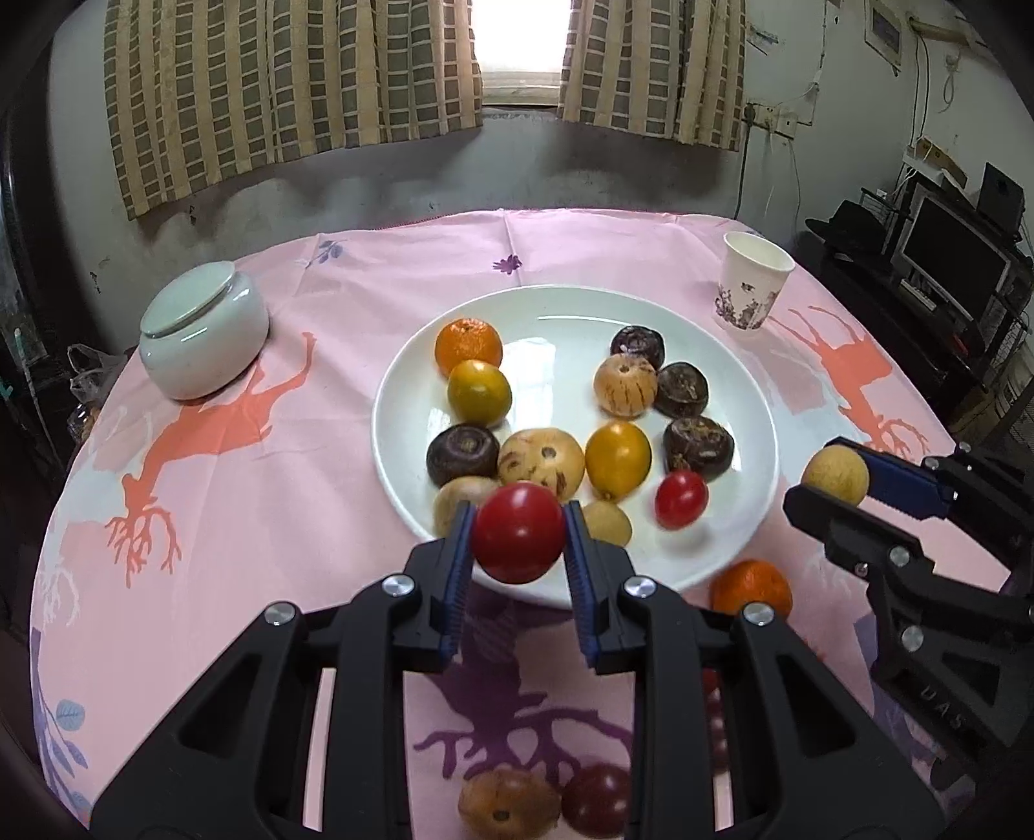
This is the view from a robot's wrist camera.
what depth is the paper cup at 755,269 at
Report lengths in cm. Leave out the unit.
27.3
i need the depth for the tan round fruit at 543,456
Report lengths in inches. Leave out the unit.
7.8
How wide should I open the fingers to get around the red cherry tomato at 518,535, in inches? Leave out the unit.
1.0
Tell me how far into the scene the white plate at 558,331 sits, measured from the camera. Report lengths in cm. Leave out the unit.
30.9
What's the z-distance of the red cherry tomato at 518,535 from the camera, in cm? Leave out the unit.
10.1
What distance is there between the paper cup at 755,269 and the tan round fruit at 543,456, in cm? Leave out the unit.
24.5
